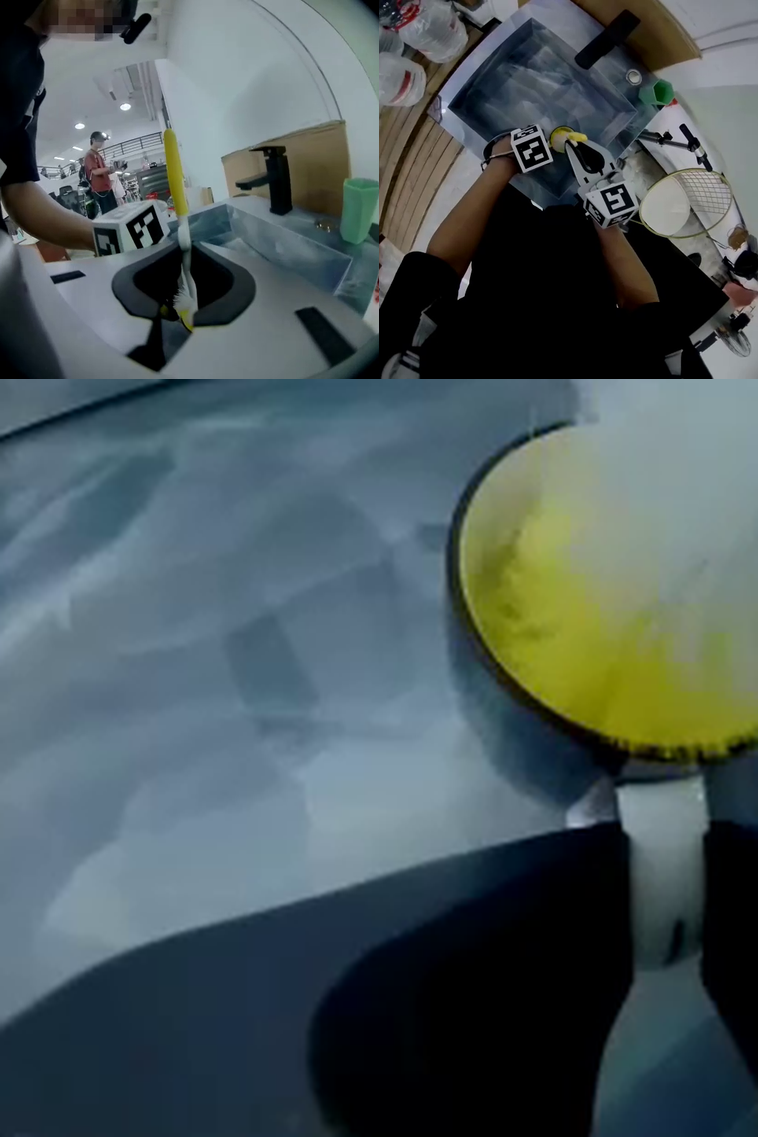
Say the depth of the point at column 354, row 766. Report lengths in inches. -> 7.4 in
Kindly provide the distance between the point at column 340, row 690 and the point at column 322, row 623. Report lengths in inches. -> 1.0 in
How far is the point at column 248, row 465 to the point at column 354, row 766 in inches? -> 5.0 in
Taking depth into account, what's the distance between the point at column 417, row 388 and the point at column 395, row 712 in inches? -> 5.9 in
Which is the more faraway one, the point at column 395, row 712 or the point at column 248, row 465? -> the point at column 248, row 465
